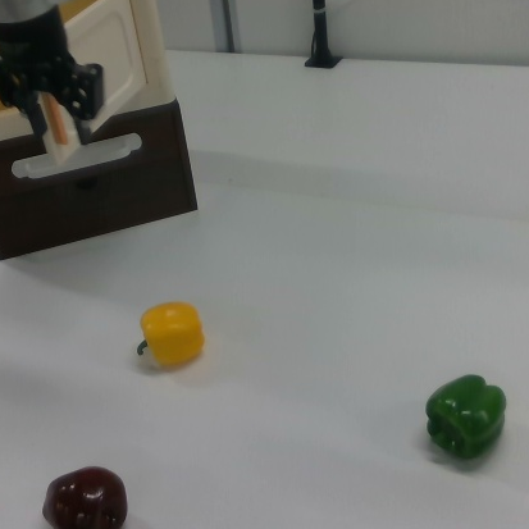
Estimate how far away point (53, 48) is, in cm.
81.5
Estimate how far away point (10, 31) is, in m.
0.786
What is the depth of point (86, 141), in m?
0.914
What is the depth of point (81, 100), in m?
0.890
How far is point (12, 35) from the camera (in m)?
0.790
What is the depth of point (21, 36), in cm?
79.0
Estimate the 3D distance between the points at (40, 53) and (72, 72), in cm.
4.6
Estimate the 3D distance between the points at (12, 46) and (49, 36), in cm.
3.9
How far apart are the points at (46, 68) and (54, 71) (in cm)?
0.9
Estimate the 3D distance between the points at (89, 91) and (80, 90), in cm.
4.0
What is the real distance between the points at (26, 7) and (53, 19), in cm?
4.1
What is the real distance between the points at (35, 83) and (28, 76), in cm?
1.5
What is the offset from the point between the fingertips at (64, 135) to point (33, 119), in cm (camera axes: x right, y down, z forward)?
-3.3, -1.6, -1.6
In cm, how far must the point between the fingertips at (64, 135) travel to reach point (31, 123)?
4.1
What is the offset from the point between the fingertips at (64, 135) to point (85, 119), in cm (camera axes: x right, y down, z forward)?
3.2, -1.3, -4.2
